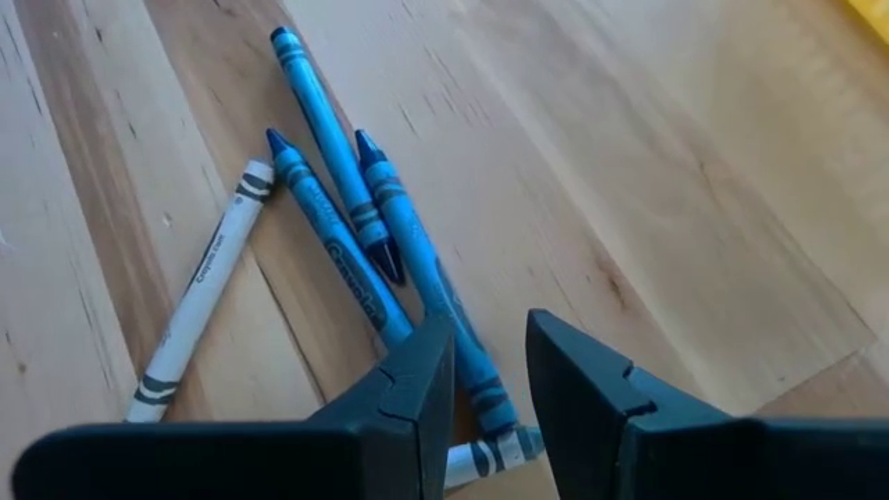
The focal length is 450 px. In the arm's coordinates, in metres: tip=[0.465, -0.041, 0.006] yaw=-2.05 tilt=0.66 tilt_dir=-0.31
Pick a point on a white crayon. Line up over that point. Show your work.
White crayon: at (479, 459)
Going straight down, the gripper lands at: (498, 331)
Gap right in the picture ≈ -0.005 m
Gap up in the picture ≈ -0.031 m
Picture right, in the arm's axes = (cos(yaw), sin(yaw)) = (cos(-2.05), sin(-2.05)) = (-0.461, -0.887)
Picture up, in the arm's axes = (-sin(yaw), cos(yaw)) = (0.887, -0.461)
Move = gap right × picture right + gap up × picture up = -0.005 × (-0.461, -0.887) + (-0.031) × (0.887, -0.461) = (-0.025, 0.019) m
Goal = tip + move = (0.465, -0.041) + (-0.025, 0.019) = (0.440, -0.022) m
Distance to move = √((-0.025)² + 0.019²) = 0.031 m
Lined up already (within 0.02 m)? 0.031 ≥ 0.02, so no
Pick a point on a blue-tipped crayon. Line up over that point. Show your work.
Blue-tipped crayon: at (381, 306)
Going straight down, the gripper lands at: (498, 331)
Gap right in the picture ≈ -0.031 m
Gap up in the picture ≈ 0.005 m
Picture right, in the arm's axes = (cos(yaw), sin(yaw)) = (cos(-2.05), sin(-2.05)) = (-0.461, -0.887)
Picture up, in the arm's axes = (-sin(yaw), cos(yaw)) = (0.887, -0.461)
Move = gap right × picture right + gap up × picture up = -0.031 × (-0.461, -0.887) + 0.005 × (0.887, -0.461) = (0.019, 0.025) m
Goal = tip + move = (0.465, -0.041) + (0.019, 0.025) = (0.484, -0.016) m
Distance to move = √(0.019² + 0.025²) = 0.031 m
Lined up already (within 0.02 m)? 0.031 ≥ 0.02, so no
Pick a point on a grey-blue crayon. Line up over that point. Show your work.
Grey-blue crayon: at (477, 372)
Going straight down, the gripper lands at: (498, 331)
Gap right in the picture ≈ -0.006 m
Gap up in the picture ≈ -0.011 m
Picture right, in the arm's axes = (cos(yaw), sin(yaw)) = (cos(-2.05), sin(-2.05)) = (-0.461, -0.887)
Picture up, in the arm's axes = (-sin(yaw), cos(yaw)) = (0.887, -0.461)
Move = gap right × picture right + gap up × picture up = -0.006 × (-0.461, -0.887) + (-0.011) × (0.887, -0.461) = (-0.007, 0.010) m
Goal = tip + move = (0.465, -0.041) + (-0.007, 0.010) = (0.458, -0.031) m
Distance to move = √((-0.007)² + 0.010²) = 0.012 m
Lined up already (within 0.02 m)? 0.012 < 0.02, so yes
